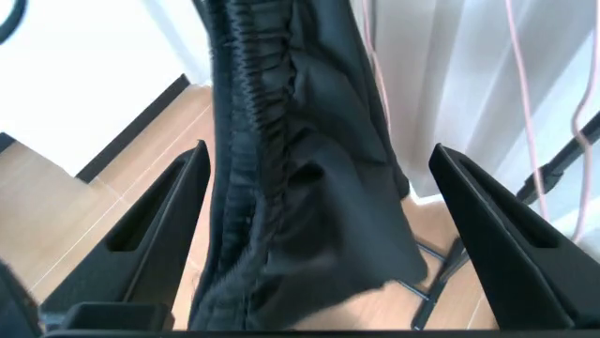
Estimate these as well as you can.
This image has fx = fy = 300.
So how far away from us is pixel (36, 90) in this picture? [mm]
Approximately 1419 mm.
Could you check which is nearer to the camera, pixel (28, 225) or pixel (430, 284)?
Pixel (430, 284).
Give an estimate of the distance between pixel (430, 284) and pixel (427, 313). [mm]
Approximately 104 mm.
what depth is pixel (427, 313) at
[mm]
Approximately 1119 mm.
How far from the camera would you say pixel (435, 310) is? [mm]
Approximately 1136 mm.
